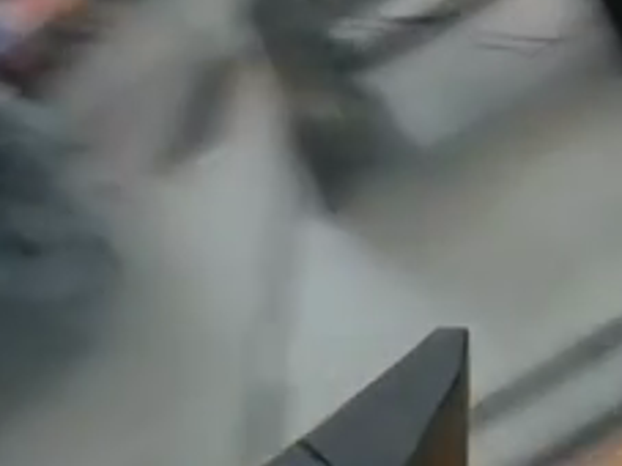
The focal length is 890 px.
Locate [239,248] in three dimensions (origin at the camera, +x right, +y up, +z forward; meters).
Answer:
(-0.232, -0.051, 3.260)

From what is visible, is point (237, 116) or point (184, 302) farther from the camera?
point (237, 116)

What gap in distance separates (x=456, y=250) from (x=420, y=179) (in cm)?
51.3

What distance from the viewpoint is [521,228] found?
2235 mm

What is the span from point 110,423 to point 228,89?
2.17 m

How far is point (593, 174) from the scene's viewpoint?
221.9cm

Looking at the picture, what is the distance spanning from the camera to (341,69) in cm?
312.9

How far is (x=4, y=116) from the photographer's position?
3436 mm

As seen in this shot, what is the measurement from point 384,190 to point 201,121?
185.5cm

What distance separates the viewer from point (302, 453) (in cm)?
7.4

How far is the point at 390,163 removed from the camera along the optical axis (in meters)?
3.06

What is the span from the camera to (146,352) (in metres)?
3.05

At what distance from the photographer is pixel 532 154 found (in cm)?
248.8

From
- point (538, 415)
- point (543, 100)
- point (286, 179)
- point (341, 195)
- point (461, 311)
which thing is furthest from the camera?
point (286, 179)

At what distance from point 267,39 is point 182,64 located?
1.51m

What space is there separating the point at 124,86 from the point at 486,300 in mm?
2645

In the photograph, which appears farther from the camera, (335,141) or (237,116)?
(237,116)

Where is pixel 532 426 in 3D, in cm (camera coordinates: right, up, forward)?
(42.9, -37.6, 168.5)

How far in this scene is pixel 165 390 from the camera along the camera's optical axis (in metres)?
2.76

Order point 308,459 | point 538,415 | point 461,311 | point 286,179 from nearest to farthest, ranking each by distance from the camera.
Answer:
1. point 308,459
2. point 538,415
3. point 461,311
4. point 286,179

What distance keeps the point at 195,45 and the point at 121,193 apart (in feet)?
2.54

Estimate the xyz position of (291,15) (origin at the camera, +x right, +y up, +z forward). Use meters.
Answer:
(-0.050, 0.681, 2.839)

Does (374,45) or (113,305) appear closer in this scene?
(374,45)
